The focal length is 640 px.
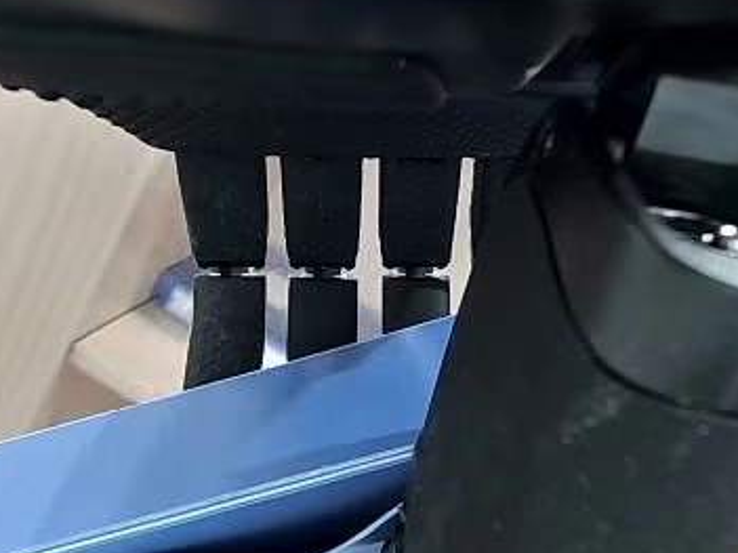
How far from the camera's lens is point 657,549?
6.5 cm

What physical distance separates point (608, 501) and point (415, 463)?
0.03m

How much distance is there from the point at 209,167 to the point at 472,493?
0.10 m

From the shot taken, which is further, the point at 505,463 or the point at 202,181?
the point at 202,181

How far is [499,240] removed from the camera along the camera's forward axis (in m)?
0.07

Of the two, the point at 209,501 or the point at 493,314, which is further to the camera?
the point at 209,501

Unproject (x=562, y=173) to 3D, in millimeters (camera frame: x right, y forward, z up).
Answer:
(19, 61, 10)

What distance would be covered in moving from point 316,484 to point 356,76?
0.229ft

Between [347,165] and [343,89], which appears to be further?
[347,165]

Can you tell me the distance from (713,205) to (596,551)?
0.124 ft

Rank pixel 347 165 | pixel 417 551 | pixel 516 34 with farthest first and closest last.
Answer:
pixel 347 165
pixel 417 551
pixel 516 34

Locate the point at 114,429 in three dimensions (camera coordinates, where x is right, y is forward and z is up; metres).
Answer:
(-0.050, 0.128, -0.030)

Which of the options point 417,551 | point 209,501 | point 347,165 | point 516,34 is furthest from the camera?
point 347,165

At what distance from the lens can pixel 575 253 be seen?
61mm

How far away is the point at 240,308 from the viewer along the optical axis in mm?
154

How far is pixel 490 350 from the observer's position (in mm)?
72

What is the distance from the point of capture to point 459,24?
5.6cm

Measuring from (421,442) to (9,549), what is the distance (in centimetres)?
7.9

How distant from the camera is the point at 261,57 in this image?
0.201 ft

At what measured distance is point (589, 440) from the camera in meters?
0.06

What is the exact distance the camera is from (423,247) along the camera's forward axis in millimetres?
155

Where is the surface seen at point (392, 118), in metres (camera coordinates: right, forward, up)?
(0.005, 0.124, 0.031)
